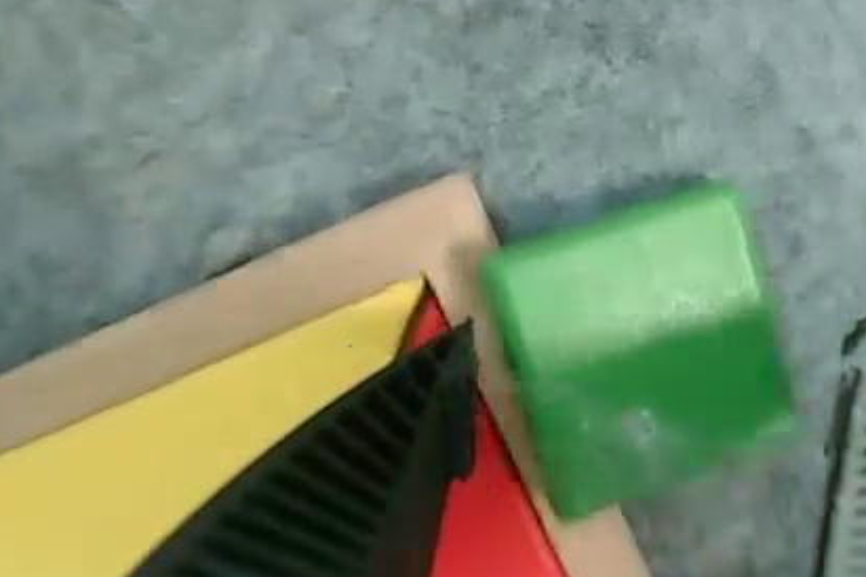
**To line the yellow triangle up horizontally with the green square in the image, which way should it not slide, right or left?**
Left

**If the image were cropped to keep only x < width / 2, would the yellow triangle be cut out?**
No

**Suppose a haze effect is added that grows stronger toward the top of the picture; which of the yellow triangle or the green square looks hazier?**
The green square

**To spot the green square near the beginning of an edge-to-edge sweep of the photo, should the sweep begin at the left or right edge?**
Right

